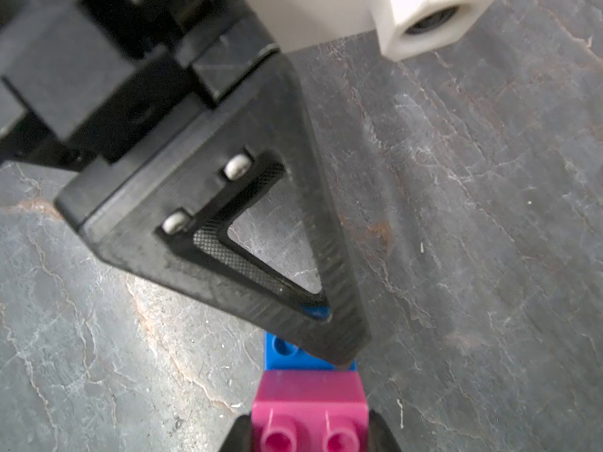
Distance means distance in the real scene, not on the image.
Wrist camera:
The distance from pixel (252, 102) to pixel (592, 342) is 0.231 m.
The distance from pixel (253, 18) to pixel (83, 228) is 0.061 m.
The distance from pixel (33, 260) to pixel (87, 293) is 0.038 m.
